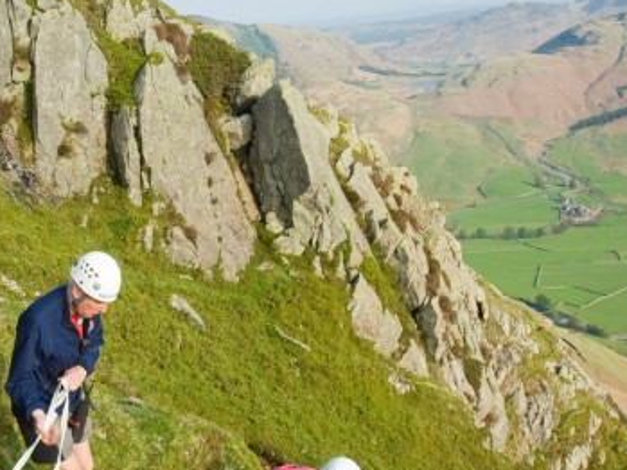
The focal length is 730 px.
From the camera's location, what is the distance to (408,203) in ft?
116

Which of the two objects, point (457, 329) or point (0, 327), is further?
point (457, 329)

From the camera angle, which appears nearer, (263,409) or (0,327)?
(0,327)

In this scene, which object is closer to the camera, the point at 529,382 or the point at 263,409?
the point at 263,409

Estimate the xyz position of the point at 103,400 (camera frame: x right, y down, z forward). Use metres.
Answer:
(-3.87, 3.04, 12.75)

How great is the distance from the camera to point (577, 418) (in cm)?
3860

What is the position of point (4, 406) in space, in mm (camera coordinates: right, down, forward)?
(-4879, 2703, 10693)

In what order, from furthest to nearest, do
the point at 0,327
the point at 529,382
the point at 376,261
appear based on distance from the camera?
the point at 529,382 → the point at 376,261 → the point at 0,327

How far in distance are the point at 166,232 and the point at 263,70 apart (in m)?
9.05

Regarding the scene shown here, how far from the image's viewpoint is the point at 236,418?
1816 centimetres

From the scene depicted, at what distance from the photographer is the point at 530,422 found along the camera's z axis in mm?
36254

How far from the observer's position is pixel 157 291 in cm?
2152

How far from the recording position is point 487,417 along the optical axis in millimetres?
32681

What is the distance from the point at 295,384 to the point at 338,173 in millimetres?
12218

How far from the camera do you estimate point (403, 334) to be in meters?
29.9

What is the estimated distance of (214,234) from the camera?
2672 centimetres

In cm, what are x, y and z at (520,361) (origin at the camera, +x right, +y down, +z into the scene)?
(956, 630, 3841)

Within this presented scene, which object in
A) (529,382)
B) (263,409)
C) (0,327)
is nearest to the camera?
(0,327)

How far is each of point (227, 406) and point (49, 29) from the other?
15.5m

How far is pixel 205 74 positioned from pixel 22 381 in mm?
24549

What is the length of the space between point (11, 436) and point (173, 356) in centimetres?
863

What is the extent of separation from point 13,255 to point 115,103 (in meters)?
10.3

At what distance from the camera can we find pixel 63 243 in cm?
2125
